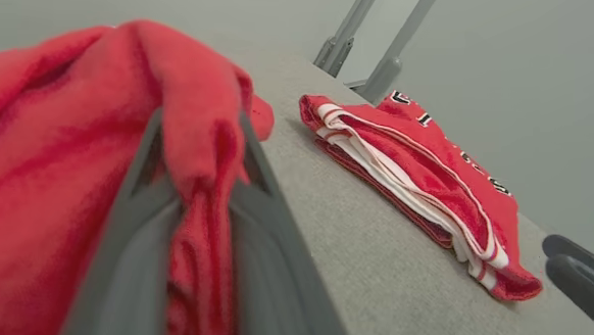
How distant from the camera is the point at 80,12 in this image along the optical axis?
64.7cm

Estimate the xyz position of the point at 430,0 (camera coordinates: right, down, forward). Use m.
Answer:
(0.292, -0.365, 1.103)

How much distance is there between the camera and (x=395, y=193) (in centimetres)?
39.5

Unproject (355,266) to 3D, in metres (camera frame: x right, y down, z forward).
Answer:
(0.034, 0.056, 0.319)

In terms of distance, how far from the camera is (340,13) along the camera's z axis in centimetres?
111.2

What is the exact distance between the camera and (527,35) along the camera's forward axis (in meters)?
0.99

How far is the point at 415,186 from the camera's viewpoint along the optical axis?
0.40 meters

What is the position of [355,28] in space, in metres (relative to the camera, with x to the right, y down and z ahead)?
(0.144, -0.334, 1.196)

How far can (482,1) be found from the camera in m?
1.04

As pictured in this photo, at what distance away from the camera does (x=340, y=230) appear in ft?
1.11

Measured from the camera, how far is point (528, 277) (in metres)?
0.37

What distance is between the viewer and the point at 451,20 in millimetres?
1102
